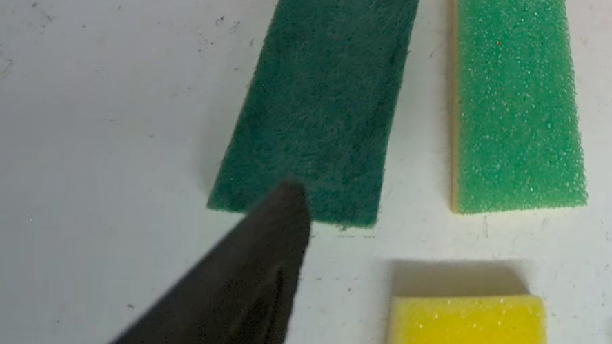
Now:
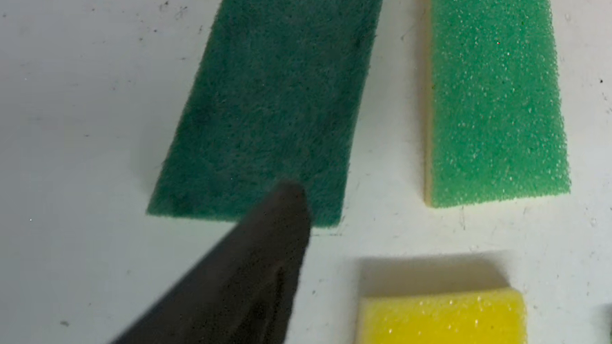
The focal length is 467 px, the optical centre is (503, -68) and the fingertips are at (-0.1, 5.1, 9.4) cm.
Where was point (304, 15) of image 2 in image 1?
[345, 31]
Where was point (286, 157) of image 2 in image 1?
[328, 160]
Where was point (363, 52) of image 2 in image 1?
[397, 67]
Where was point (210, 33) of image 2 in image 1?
[262, 46]
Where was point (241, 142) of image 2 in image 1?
[289, 146]
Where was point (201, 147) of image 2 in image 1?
[254, 149]
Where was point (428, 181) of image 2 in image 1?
[455, 189]
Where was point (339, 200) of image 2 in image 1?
[376, 203]
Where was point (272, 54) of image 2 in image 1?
[317, 67]
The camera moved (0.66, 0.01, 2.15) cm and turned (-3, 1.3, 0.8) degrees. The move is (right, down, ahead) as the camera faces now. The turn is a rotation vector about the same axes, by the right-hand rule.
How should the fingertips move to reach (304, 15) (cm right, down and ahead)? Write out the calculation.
In image 1: (345, 31)
Lens distortion: small
Without the rotation = (345, 31) rotated by (3, -1.3, -0.8) degrees = (336, 9)
Parallax in x = 336 − 304 = 32 px
Pixels from centre = 336 − 503 = -167 px
Depth = (focal length × move right − pixels from centre × move ahead) / parallax = (467 × 0.66 − (-167) × 2.15) / 32 = (308.22 − (-359.05)) / 32 = 667.27 / 32 = 20.9 cm
Right of the camera ≈ -8.9 cm
Down from the camera ≈ 3.5 cm
Offset = (right, down, depth) − fingertips = (-8.9, 3.5, 20.9) − (-0.1, 5.1, 9.4) = (-8.8, -1.6, 11.5) cm
Is that point where the fingertips would close? no
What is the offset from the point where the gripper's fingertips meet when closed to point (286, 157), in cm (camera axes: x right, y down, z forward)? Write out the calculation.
In image 1: (328, 160)
Lens distortion: small
Without the rotation = (328, 160) rotated by (3, -1.3, -0.8) degrees = (323, 135)
Parallax in x = 323 − 286 = 37 px
Pixels from centre = 323 − 503 = -180 px
Depth = (focal length × move right − pixels from centre × move ahead) / parallax = (467 × 0.66 − (-180) × 2.15) / 37 = (308.22 − (-387)) / 37 = 695.22 / 37 = 18.8 cm
Right of the camera ≈ -8.8 cm
Down from the camera ≈ 8.5 cm
Offset = (right, down, depth) − fingertips = (-8.8, 8.5, 18.8) − (-0.1, 5.1, 9.4) = (-8.7, 3.4, 9.4) cm
Is that point where the fingertips would close? no
